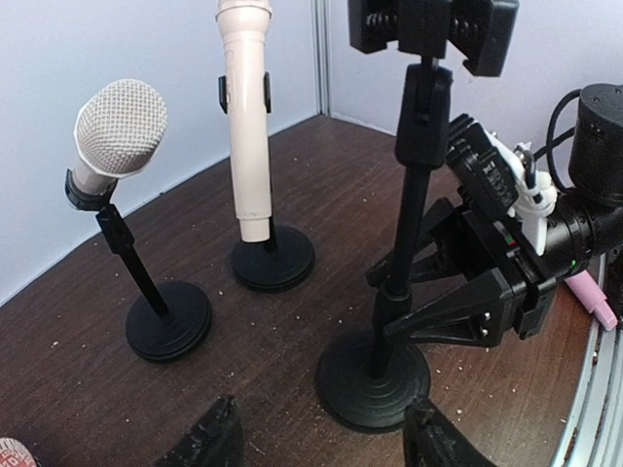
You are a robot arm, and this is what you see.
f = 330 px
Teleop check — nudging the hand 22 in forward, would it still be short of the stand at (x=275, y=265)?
no
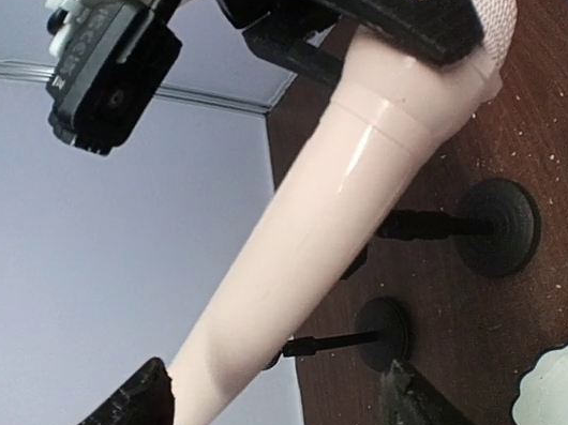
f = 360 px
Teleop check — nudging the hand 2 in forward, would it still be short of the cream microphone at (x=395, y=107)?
no
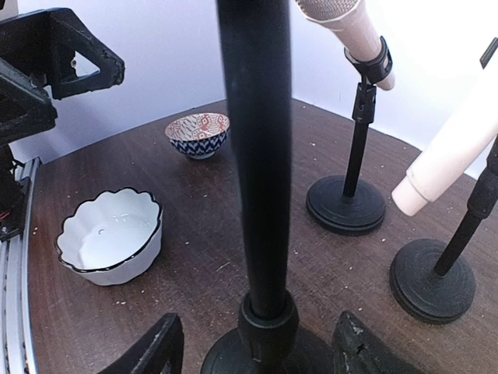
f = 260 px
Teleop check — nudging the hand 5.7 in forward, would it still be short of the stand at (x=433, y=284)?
no
